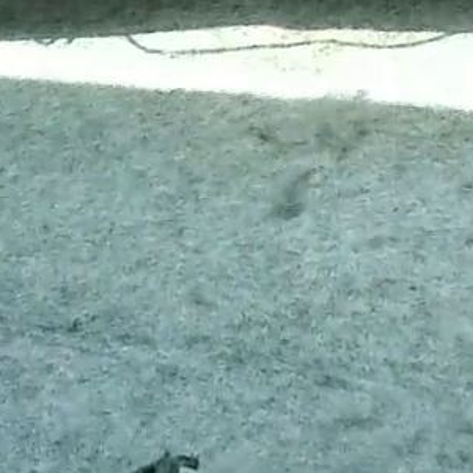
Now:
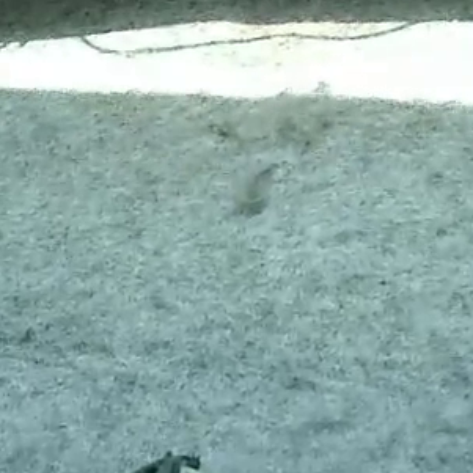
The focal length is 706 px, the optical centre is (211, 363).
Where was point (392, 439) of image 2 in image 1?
[417, 437]
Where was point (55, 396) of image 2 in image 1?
[100, 384]
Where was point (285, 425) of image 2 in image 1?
[316, 419]
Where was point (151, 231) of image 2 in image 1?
[192, 230]
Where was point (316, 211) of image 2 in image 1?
[351, 216]
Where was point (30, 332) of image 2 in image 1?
[77, 322]
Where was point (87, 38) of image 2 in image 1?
[132, 37]
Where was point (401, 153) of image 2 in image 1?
[434, 162]
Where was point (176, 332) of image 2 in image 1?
[215, 328]
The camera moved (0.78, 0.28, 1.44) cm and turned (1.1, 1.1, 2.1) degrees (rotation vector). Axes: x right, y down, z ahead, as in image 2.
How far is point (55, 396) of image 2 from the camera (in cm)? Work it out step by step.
Match in image 1: (100, 384)
Lens distortion: small
Corrected for the turn = (100, 384) rotated by (-1.1, -1.1, -2.1) degrees = (87, 402)
Disparity in x = 87 - 55 = 32 px
Pixels from centre = 87 - 211 = -124 px
Depth = (focal length · move right - pixels from centre · move ahead) / disparity = (706 · 0.78 - (-124) · 1.44) / 32 = (550.68 - (-178.56)) / 32 = 729.24 / 32 = 22.8 cm
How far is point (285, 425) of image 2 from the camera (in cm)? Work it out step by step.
Match in image 1: (316, 419)
Lens distortion: small
Corrected for the turn = (316, 419) rotated by (-1.1, -1.1, -2.1) degrees = (305, 429)
Disparity in x = 305 - 285 = 20 px
Pixels from centre = 305 - 211 = 94 px
Depth = (focal length · move right - pixels from centre · move ahead) / disparity = (706 · 0.78 - 94 · 1.44) / 20 = (550.68 - 135.36) / 20 = 415.32 / 20 = 20.8 cm
